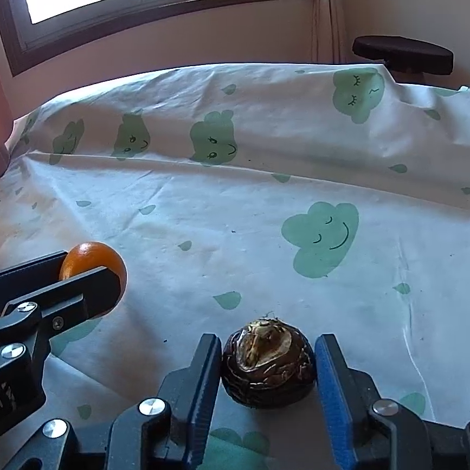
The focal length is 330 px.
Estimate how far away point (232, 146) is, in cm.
25.6
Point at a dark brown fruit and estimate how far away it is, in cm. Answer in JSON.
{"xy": [268, 372], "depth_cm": 11.2}
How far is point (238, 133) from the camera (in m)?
0.253
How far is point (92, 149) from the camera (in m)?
0.300
